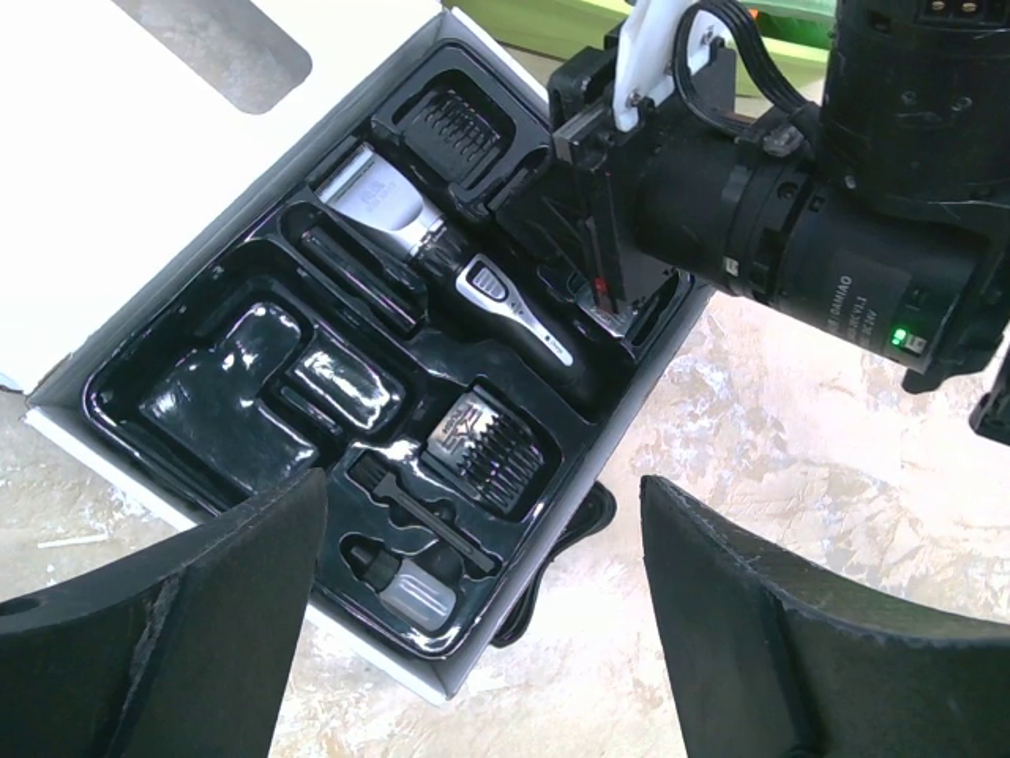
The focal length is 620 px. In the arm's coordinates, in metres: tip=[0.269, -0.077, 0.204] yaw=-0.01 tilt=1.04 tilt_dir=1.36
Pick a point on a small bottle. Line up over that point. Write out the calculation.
Small bottle: at (407, 592)
Where the gripper would land: (390, 487)
Gap right in the image ≈ 0.009 m
Gap up in the image ≈ -0.047 m
Image right, in the arm's axes = (cos(yaw), sin(yaw)) = (cos(-0.01), sin(-0.01)) = (1.000, -0.010)
Image up, in the arm's axes = (-sin(yaw), cos(yaw)) = (0.010, 1.000)
Move = gap right × image right + gap up × image up = 0.009 × (1.000, -0.010) + (-0.047) × (0.010, 1.000) = (0.009, -0.047) m
Goal = tip + move = (0.269, -0.077) + (0.009, -0.047) = (0.278, -0.124) m
Length of the move = √(0.009² + (-0.047)²) = 0.048 m
Lined up to begin with (within 0.02 m)? 0.048 ≥ 0.02, so no
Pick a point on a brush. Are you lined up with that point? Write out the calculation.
Brush: at (418, 512)
Where the gripper would land: (390, 487)
Gap right in the image ≈ 0.013 m
Gap up in the image ≈ -0.011 m
Image right, in the arm's axes = (cos(yaw), sin(yaw)) = (cos(-0.01), sin(-0.01)) = (1.000, -0.010)
Image up, in the arm's axes = (-sin(yaw), cos(yaw)) = (0.010, 1.000)
Move = gap right × image right + gap up × image up = 0.013 × (1.000, -0.010) + (-0.011) × (0.010, 1.000) = (0.013, -0.011) m
Goal = tip + move = (0.269, -0.077) + (0.013, -0.011) = (0.282, -0.088) m
Length of the move = √(0.013² + (-0.011)²) = 0.017 m
Lined up (within 0.02 m)? 0.017 < 0.02, so yes
